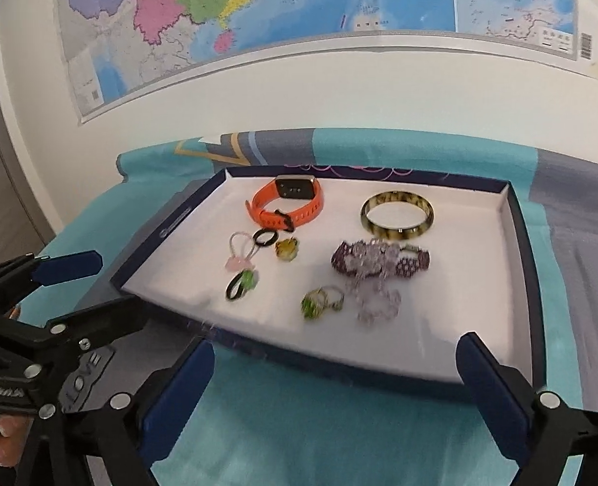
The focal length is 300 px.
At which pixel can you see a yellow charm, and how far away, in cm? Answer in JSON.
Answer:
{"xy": [287, 249], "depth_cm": 22.9}

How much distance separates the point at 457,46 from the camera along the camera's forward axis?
218 millimetres

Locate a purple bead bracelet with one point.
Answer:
(380, 257)

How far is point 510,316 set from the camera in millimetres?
149

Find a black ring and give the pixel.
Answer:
(264,238)

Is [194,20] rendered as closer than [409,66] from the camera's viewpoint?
No

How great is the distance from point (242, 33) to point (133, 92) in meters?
0.263

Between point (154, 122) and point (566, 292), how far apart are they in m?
0.594

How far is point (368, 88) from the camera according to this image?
0.949 feet

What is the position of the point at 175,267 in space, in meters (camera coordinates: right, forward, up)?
(-0.112, 0.254, -0.021)

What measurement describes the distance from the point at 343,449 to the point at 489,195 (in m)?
0.228

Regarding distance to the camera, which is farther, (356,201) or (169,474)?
(356,201)

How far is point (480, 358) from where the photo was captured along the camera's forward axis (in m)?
0.081

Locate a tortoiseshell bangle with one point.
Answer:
(397, 213)

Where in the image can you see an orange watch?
[289, 204]

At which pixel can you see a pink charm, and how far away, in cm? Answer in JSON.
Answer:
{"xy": [240, 255], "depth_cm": 24.7}

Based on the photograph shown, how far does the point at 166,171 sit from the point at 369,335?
0.443 meters

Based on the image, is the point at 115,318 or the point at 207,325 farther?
the point at 207,325

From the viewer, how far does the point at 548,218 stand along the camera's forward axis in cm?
19.8

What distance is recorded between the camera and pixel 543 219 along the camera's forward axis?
7.87 inches

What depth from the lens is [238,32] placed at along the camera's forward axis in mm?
303

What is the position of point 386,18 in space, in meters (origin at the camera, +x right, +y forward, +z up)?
(0.079, 0.232, 0.229)

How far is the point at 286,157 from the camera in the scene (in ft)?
1.190
